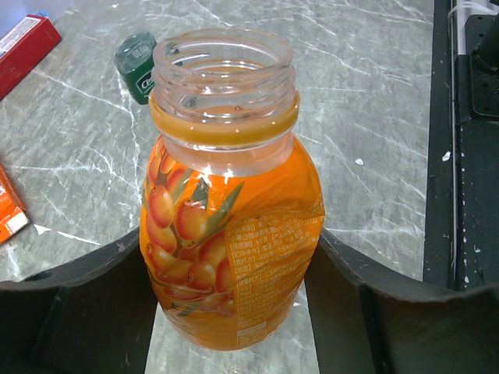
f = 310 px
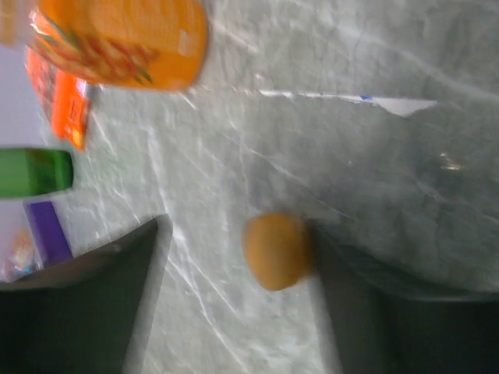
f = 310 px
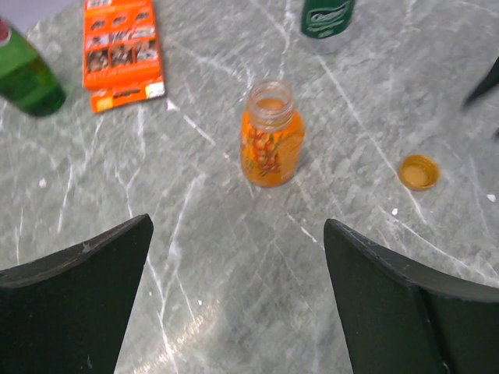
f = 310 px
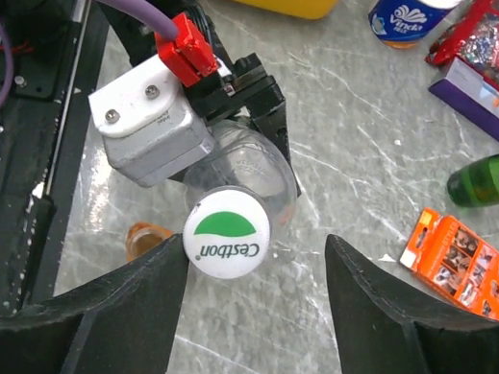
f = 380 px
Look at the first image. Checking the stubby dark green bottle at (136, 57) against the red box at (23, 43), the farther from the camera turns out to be the red box.
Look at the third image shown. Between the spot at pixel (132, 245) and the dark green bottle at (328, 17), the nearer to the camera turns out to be the spot at pixel (132, 245).
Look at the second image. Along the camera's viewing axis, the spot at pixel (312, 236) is 0.137 m out.
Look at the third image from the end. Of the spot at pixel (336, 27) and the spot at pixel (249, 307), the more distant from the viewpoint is the spot at pixel (249, 307).
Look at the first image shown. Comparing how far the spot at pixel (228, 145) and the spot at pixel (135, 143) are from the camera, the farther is the spot at pixel (135, 143).
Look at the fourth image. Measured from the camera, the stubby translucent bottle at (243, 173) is 0.182 m away.
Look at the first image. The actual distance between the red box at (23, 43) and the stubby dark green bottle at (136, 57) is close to 0.309 m.
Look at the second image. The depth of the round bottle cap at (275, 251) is 0.153 m.
